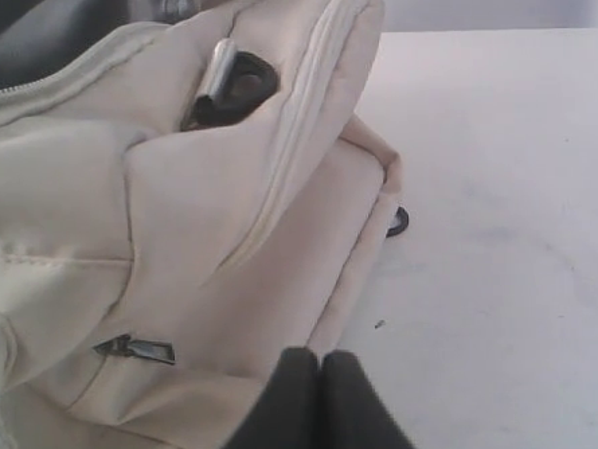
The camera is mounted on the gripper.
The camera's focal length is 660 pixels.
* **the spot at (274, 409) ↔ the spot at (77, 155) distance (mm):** 120
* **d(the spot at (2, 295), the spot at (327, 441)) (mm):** 122
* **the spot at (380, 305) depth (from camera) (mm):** 373
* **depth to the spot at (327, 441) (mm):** 94
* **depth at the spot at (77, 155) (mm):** 188
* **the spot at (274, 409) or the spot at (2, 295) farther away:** spot at (2, 295)
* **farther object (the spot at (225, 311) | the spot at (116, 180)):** spot at (225, 311)
